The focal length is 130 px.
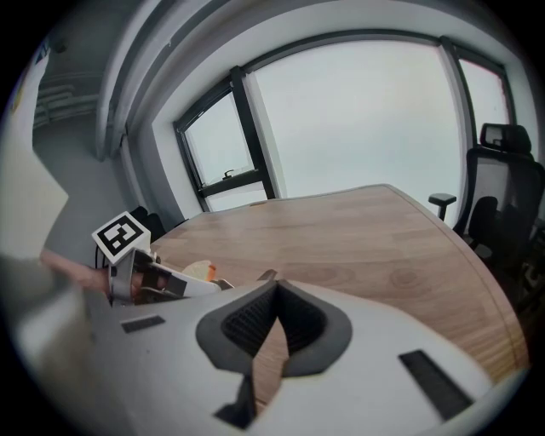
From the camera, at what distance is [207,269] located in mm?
263

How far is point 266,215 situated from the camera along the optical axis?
0.535 m

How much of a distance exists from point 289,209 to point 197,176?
1263 millimetres

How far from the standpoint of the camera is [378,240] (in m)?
0.224

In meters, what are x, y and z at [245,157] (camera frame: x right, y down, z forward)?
(-0.255, -0.513, 1.042)

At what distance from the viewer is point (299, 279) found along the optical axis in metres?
0.209

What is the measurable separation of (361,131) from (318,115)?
1.009ft

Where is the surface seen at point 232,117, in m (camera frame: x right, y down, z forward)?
(-0.357, -0.841, 0.903)

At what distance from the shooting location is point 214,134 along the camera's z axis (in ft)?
3.385

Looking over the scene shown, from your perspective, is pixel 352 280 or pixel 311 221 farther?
pixel 311 221

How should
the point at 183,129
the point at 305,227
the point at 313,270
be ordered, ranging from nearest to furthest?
the point at 313,270
the point at 305,227
the point at 183,129

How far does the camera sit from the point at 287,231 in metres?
0.374

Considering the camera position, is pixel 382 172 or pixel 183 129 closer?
pixel 382 172

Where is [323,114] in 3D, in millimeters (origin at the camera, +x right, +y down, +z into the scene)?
(321, -680, 698)

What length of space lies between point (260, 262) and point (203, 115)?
4.691 ft

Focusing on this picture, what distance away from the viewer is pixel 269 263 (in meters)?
0.269

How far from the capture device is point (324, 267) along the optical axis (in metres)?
0.215

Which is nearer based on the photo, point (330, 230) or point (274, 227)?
point (330, 230)

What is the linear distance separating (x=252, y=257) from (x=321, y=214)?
10.18 inches

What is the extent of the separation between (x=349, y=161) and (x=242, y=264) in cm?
90.9

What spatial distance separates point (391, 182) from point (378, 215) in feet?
2.320

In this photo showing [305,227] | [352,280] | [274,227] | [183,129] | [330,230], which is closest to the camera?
[352,280]

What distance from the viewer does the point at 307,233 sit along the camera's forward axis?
332 mm
